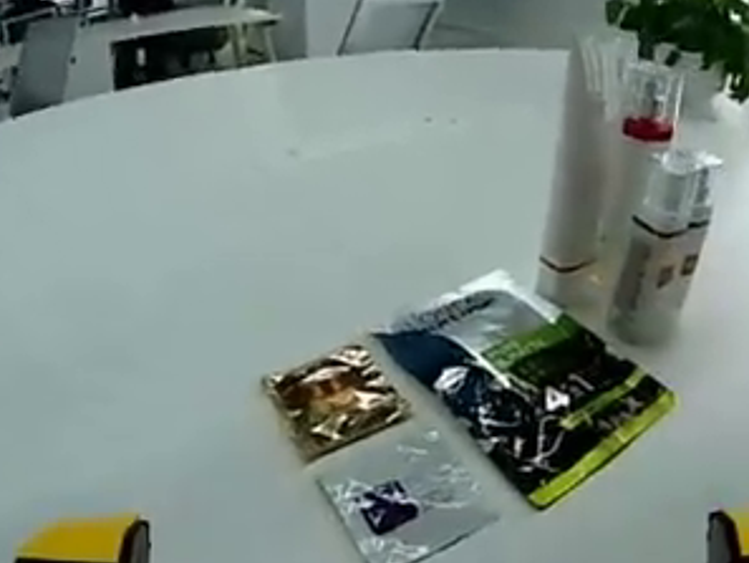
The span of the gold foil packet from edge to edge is 2.4 in.
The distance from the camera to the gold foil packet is 11.1 in.
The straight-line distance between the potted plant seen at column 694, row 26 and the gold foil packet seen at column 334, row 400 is 37.9 in.
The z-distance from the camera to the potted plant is 33.2 in.
